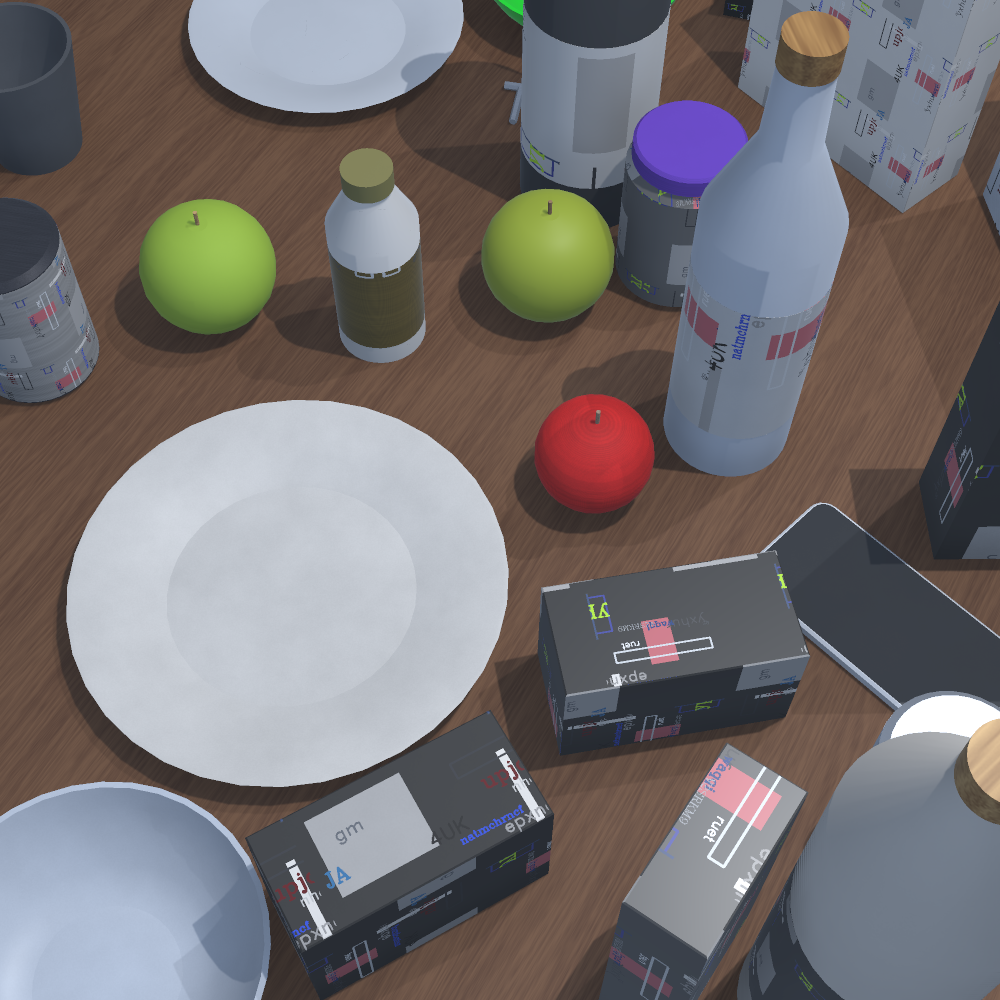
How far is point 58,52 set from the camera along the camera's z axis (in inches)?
39.46

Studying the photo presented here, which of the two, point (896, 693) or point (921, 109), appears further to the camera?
point (921, 109)

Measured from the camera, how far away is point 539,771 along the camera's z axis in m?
0.792

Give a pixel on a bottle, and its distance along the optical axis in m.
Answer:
(375, 261), 0.856 m

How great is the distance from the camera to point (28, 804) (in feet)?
2.397

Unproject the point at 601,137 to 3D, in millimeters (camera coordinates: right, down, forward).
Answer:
(63, -225, 925)

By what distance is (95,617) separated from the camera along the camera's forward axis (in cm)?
82.2

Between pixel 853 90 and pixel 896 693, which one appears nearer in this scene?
pixel 896 693

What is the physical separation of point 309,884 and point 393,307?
0.366 metres

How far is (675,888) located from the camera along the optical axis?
58.5 centimetres

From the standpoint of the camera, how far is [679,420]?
87.5 cm

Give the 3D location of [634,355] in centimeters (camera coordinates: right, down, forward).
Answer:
(8.5, -9.1, 94.0)

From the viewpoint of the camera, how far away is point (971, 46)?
2.940ft

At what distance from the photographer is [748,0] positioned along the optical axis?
1093 mm

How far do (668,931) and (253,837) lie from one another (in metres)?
0.207

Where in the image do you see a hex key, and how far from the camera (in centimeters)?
(516, 100), 105.5 centimeters

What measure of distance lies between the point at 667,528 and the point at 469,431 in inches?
5.35

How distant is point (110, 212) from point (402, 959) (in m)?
0.543

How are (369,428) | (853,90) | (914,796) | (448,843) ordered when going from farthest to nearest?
(853,90)
(369,428)
(448,843)
(914,796)
